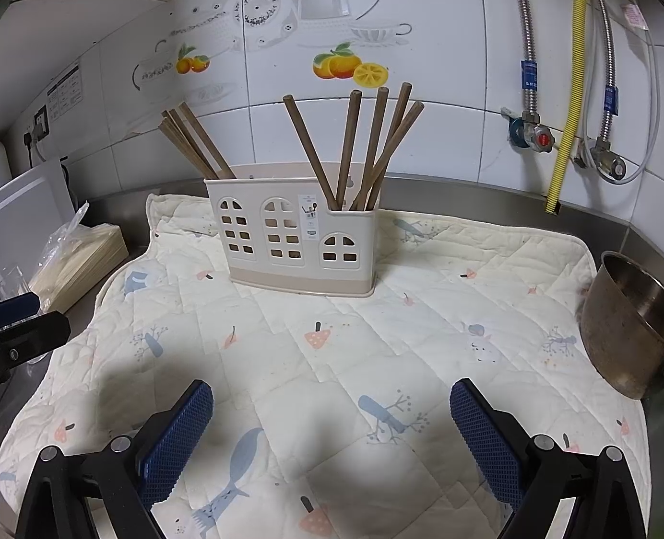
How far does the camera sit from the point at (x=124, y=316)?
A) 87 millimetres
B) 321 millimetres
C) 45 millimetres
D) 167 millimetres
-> B)
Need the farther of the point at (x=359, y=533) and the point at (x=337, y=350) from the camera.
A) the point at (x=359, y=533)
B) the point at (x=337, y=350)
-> B)
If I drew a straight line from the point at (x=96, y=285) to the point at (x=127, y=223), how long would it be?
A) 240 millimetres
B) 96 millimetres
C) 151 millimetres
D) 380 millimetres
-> C)
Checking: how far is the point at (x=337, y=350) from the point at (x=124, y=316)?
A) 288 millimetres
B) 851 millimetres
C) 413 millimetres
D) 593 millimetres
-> A)
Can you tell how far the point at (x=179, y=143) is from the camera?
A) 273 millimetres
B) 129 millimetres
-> A)
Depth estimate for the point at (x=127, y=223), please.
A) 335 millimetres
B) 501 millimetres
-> B)
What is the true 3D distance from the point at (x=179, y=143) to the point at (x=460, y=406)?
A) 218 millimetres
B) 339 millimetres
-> B)
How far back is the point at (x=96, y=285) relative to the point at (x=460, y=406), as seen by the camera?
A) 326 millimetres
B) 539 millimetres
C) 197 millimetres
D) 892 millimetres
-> A)
